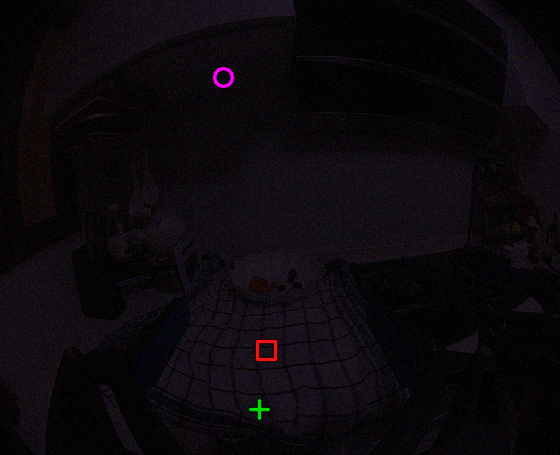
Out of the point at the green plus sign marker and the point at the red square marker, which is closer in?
point at the green plus sign marker
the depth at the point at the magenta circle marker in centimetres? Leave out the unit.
50.0
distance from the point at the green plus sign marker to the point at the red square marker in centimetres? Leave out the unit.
14.3
